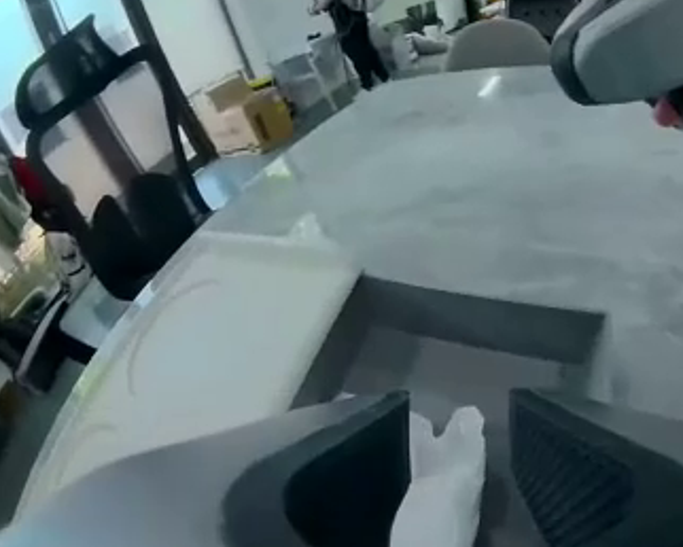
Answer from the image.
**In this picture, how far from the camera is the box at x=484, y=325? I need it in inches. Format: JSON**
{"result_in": 6.2}

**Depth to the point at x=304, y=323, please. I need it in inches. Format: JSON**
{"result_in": 6.3}

